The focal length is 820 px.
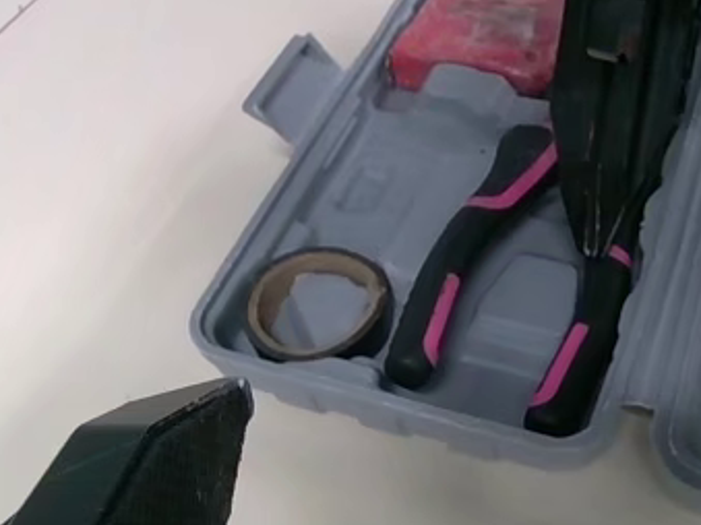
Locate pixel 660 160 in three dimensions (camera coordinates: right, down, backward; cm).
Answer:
(8.8, -2.9, -22.6)

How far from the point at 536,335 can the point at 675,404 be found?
44 mm

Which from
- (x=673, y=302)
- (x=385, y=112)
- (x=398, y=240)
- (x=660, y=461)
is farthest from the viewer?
(x=385, y=112)

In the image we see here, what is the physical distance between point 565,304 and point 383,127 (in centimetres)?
9.6

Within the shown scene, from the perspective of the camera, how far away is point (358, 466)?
0.215 meters

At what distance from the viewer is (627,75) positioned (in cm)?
20.9

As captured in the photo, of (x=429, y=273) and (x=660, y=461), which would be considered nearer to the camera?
(x=660, y=461)

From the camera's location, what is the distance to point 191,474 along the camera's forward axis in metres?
0.082

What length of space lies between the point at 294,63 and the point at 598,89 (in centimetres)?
11.1

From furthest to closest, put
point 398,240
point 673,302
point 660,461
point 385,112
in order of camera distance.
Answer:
1. point 385,112
2. point 398,240
3. point 673,302
4. point 660,461

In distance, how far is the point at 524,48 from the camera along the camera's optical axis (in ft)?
0.944

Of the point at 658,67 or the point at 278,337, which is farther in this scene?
the point at 278,337

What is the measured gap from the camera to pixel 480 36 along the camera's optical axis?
296 millimetres

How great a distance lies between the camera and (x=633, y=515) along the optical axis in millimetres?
191

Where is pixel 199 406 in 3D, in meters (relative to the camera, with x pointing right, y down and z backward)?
(-0.016, 0.015, -0.088)

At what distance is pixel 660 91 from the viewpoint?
20.8cm

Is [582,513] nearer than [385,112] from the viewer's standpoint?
Yes

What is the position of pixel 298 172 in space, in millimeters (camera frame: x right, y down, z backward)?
(-16, -29, -271)

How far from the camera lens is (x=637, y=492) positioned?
0.194 m

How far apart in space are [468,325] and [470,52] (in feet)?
0.366

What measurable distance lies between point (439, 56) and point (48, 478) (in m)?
0.249

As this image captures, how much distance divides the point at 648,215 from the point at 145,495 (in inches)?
7.76

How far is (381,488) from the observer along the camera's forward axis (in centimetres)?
21.0
